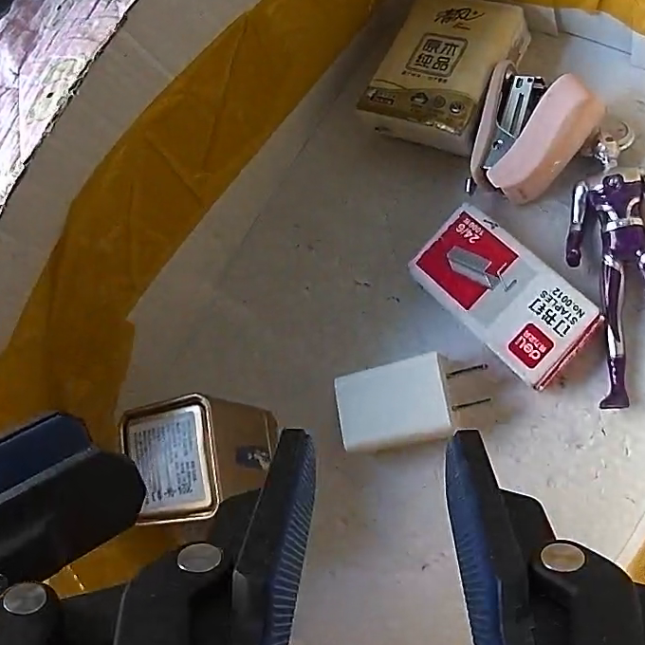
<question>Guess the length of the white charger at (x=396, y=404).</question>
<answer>5.9 centimeters.</answer>
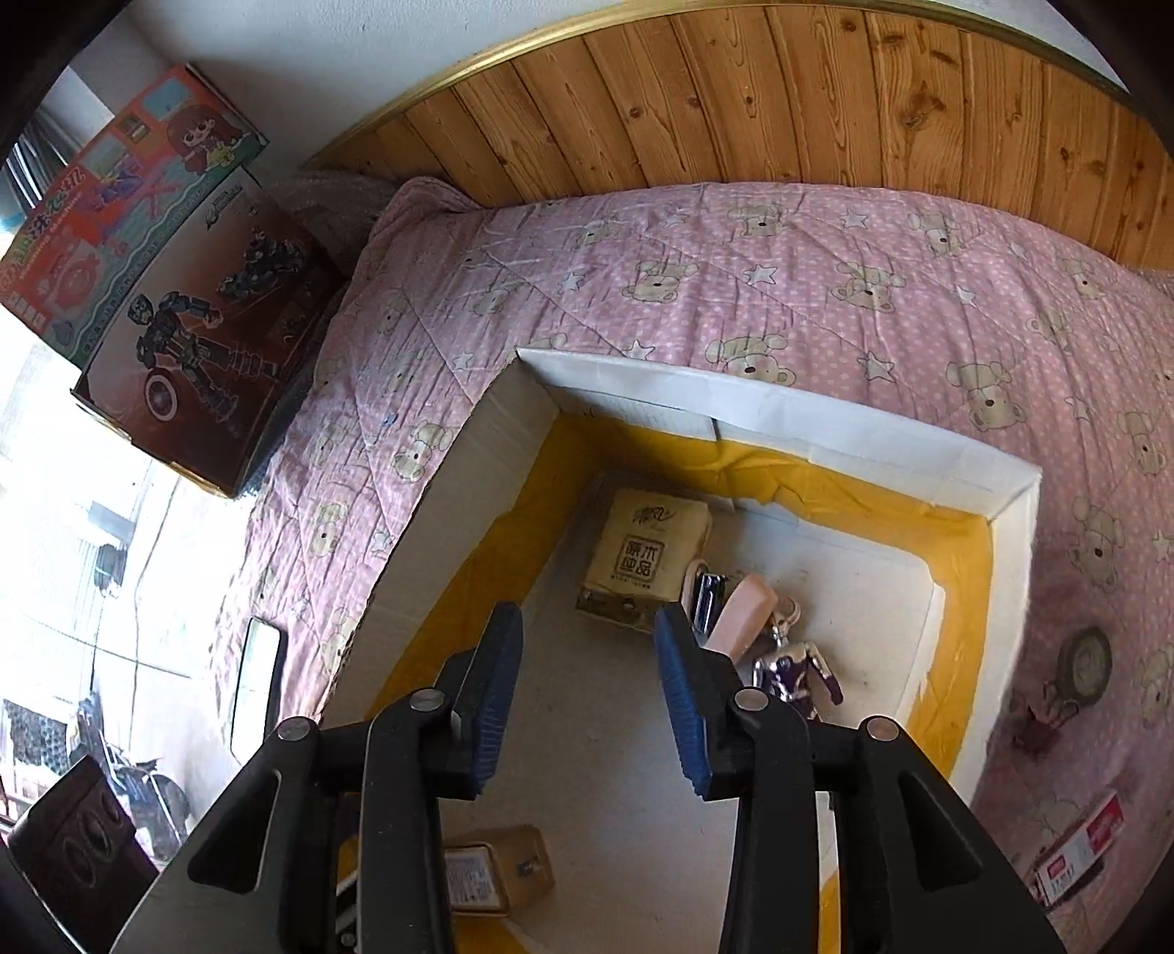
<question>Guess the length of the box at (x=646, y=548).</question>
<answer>7.4 centimeters.</answer>
